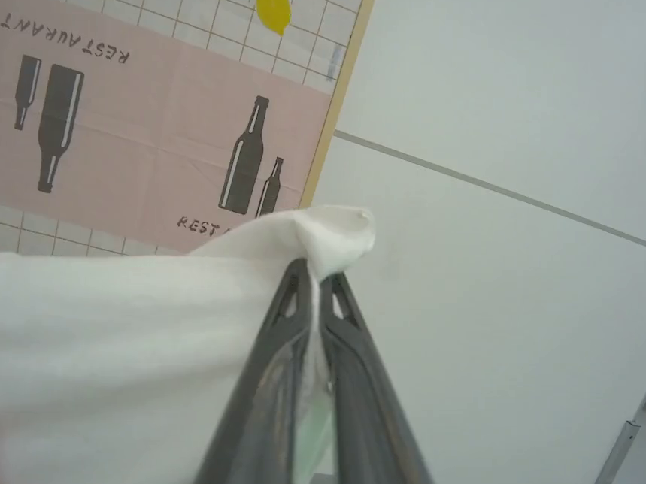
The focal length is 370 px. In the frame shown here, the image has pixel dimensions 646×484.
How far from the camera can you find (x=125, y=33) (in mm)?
515

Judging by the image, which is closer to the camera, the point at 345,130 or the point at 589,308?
the point at 345,130

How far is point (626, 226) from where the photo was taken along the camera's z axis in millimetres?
1006

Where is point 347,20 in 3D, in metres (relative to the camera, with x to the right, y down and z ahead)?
(0.041, -0.357, 0.589)

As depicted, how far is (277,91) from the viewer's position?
0.584 metres

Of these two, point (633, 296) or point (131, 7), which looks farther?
point (633, 296)

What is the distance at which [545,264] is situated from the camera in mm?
973

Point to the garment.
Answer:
(106,358)

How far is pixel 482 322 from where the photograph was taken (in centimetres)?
96.6

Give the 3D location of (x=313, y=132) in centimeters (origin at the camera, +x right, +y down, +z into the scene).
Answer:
(-1.6, -18.1, 60.9)

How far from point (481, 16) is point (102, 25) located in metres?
0.745

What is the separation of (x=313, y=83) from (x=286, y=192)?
18.2 cm

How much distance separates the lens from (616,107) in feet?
3.028

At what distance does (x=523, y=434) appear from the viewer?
3.530 feet

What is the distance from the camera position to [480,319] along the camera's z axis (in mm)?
963

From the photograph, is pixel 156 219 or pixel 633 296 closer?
pixel 156 219

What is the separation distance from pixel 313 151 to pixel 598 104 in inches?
30.08

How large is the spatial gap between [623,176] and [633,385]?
2.115ft
